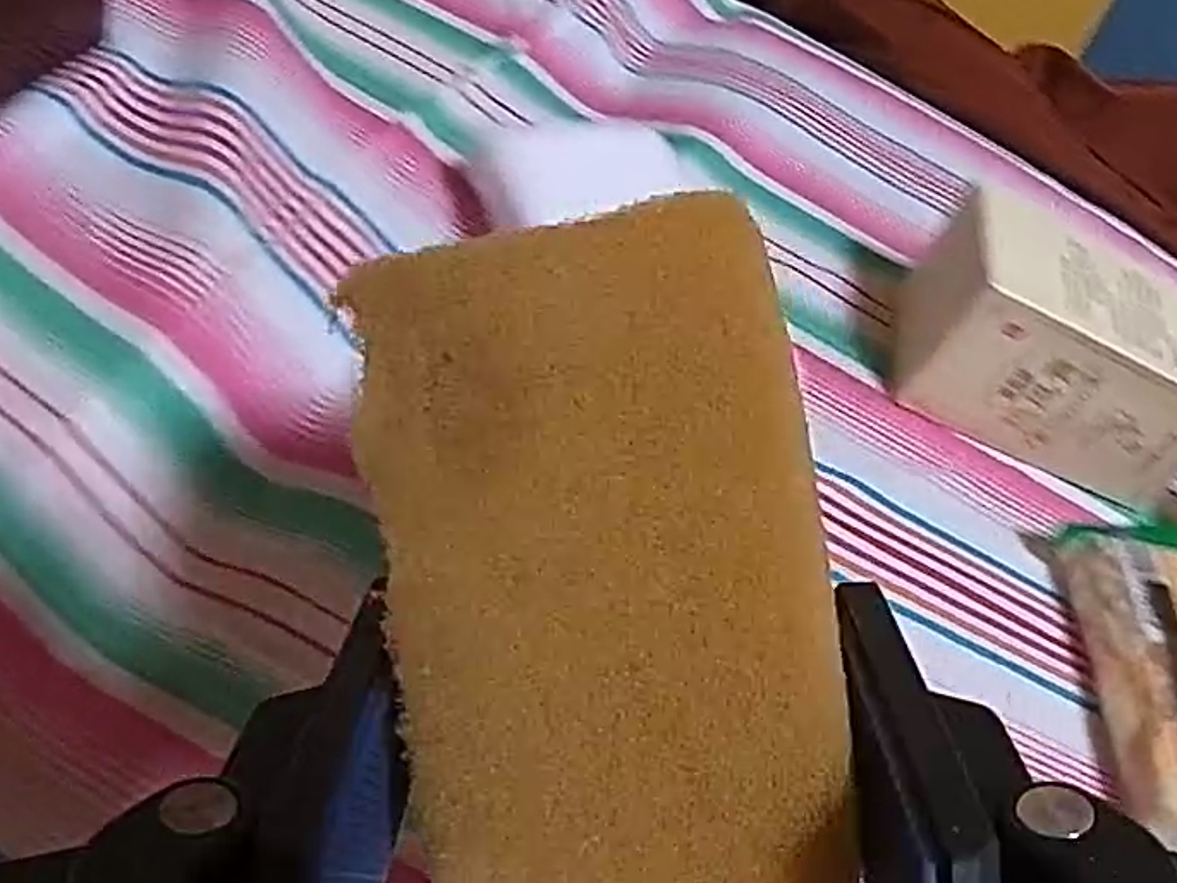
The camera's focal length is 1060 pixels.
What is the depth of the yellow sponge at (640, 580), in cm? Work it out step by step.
Actual span ≈ 4.0 cm
Edges: (389, 622), (823, 551)
Apparent span = √((823 − 389)² + (622 − 551)²) = 440 px
Distance from the camera = focal length × actual span / apparent span = 1060 × 4.0 / 440 = 9.6 cm
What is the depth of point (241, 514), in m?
0.208
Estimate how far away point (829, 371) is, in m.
0.290
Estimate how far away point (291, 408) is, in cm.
23.2
